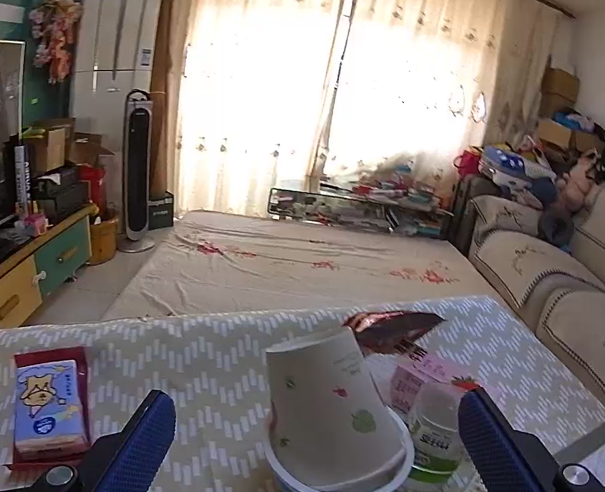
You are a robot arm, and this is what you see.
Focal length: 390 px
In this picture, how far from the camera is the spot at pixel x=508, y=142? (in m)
About 2.625 meters

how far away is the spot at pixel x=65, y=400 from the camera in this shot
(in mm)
About 216 millimeters

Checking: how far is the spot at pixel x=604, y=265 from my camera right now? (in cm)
About 160.8 centimeters

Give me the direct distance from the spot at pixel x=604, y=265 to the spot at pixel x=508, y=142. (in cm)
About 135.7 centimeters

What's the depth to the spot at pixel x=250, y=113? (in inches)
About 101.4 inches

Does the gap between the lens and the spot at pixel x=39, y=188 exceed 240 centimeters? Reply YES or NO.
NO

